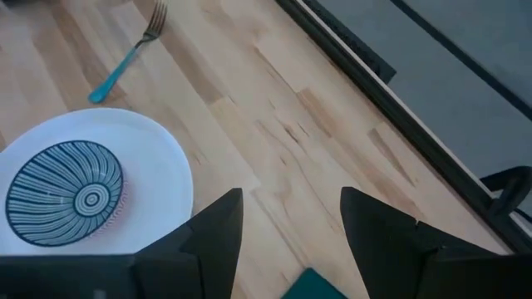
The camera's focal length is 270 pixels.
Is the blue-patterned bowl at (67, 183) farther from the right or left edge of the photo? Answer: right
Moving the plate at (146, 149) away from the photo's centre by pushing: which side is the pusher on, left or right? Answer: right
